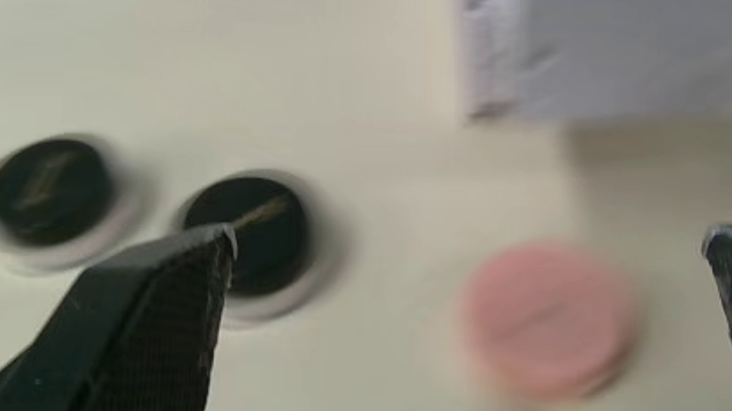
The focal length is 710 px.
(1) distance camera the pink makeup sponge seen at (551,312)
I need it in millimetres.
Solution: ~233 millimetres
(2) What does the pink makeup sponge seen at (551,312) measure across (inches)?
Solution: ~2.2 inches
